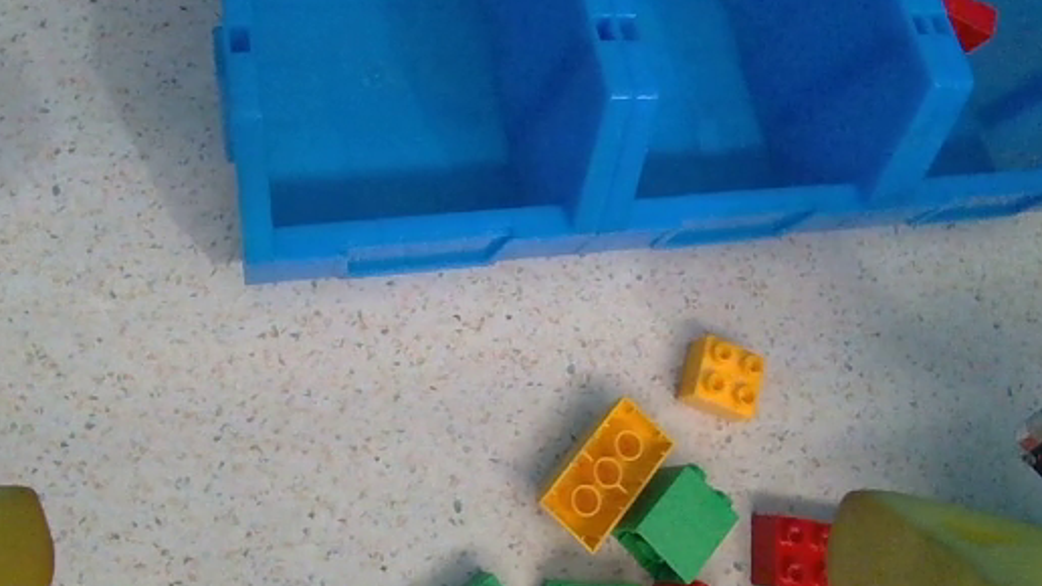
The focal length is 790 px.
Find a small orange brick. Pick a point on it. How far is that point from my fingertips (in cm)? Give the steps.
Where the fingertips would meet: pixel (434, 532), depth ~ 9.3 cm
Small orange brick: pixel (721, 376), depth ~ 37.1 cm
Ahead = object depth - fingertip depth = 37.1 - 9.3 = 27.8 cm
Right of the fingertips ~ 14.0 cm
Down from the fingertips ~ 2.9 cm
Straight-line distance = sqrt(ahead**2 + right**2 + down**2) = sqrt(27.8**2 + 14.0**2 + 2.9**2) = 31.3 cm
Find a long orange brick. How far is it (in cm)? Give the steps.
Position in the image: (606, 471)
Edges: (564, 529), (650, 419)
Size in the image = sqrt((650 - 564)**2 + (529 - 419)**2) = 140 px
True size ~ 6.4 cm
Distance from the camera = focal length * true size / size in the image = 790 * 6.4 / 140 = 36.1 cm
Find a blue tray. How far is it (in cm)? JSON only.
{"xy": [386, 247], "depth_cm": 32.5}
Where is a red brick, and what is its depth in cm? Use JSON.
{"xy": [968, 15], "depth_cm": 41.9}
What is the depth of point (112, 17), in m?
0.396
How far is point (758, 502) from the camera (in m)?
0.377
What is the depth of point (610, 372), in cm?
38.5
